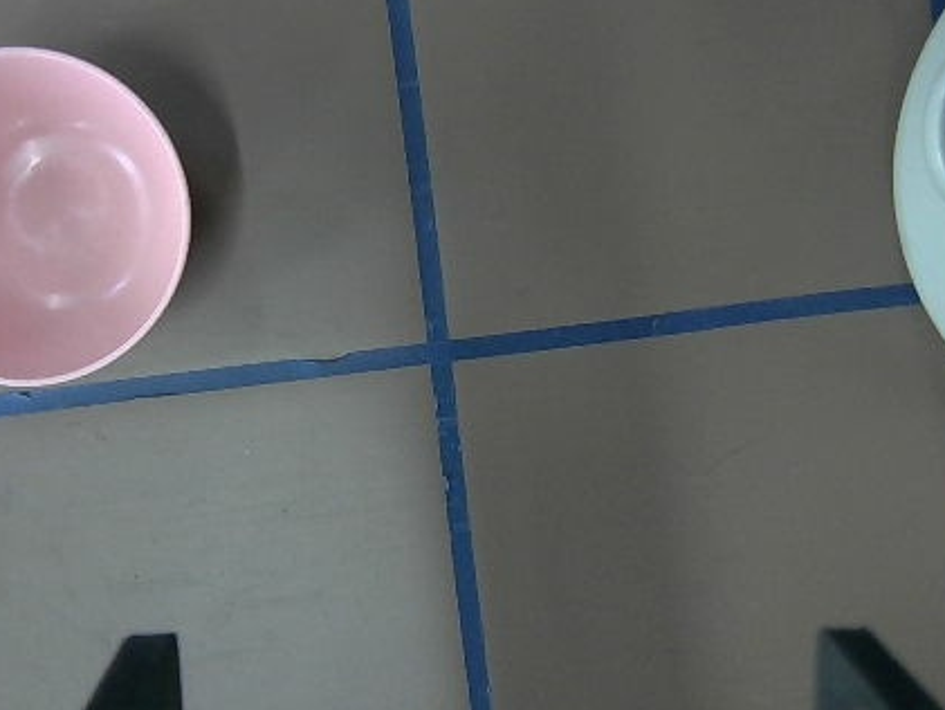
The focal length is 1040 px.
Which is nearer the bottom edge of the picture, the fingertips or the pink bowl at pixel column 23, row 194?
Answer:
the fingertips
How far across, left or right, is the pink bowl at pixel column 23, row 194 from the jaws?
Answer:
left: 18.4 cm
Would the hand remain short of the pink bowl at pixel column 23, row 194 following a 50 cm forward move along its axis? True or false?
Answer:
false
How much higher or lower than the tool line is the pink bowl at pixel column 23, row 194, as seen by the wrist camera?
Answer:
up: 6.4 cm
